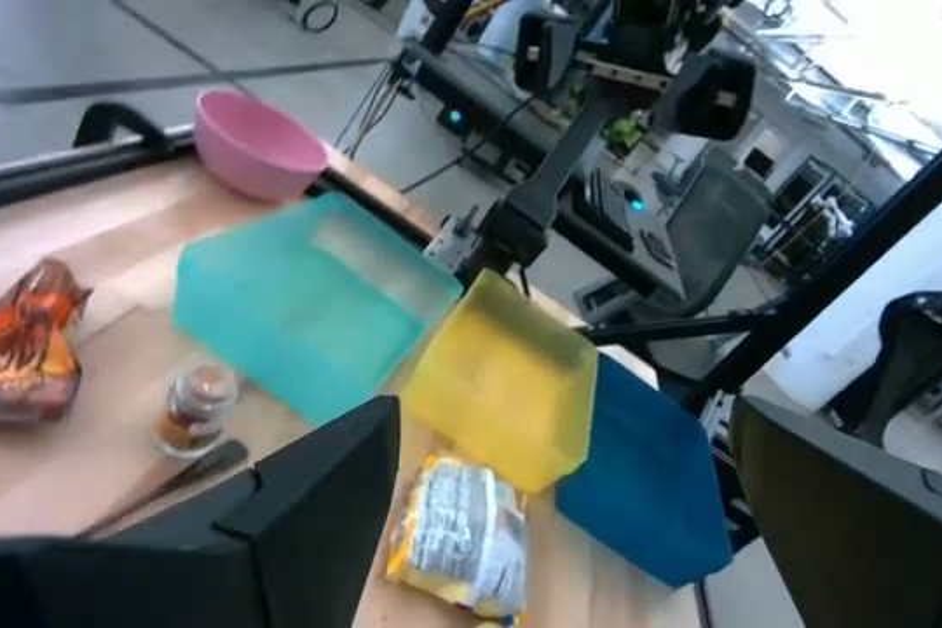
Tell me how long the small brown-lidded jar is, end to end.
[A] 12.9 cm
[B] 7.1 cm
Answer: [B]
